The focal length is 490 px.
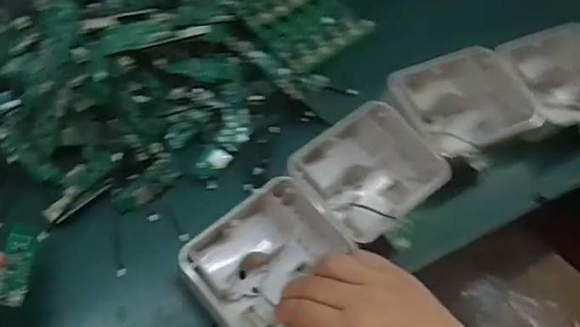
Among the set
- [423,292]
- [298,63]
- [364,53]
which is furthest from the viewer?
[364,53]

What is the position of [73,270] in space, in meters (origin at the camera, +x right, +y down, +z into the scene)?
(-0.187, 0.091, 0.391)

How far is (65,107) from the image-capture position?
1.351 ft

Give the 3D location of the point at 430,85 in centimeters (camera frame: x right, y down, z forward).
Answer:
(14.2, -8.0, 57.4)

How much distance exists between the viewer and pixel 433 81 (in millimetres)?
572

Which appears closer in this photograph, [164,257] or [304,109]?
[164,257]

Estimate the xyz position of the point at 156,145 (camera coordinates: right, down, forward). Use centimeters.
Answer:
(-12.5, -1.8, 44.7)

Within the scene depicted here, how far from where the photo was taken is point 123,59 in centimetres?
42.3

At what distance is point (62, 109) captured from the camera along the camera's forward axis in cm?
41.0

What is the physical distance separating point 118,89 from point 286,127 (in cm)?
17.5

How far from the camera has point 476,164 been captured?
1.620 feet

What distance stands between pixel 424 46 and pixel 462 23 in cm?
6.6

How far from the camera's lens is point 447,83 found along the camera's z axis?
567mm

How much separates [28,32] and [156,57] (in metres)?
0.117

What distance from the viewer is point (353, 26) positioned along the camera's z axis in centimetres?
59.0

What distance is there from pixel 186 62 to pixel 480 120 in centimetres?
30.7

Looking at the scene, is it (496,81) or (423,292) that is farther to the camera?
(496,81)

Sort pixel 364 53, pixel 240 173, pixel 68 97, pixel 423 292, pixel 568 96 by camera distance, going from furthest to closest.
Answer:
pixel 364 53
pixel 568 96
pixel 240 173
pixel 68 97
pixel 423 292

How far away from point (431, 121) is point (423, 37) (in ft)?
1.386

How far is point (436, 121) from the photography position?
562 mm

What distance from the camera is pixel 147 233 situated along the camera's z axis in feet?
1.398

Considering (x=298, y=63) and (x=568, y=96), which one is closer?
(x=298, y=63)

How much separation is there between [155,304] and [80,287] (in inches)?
2.60
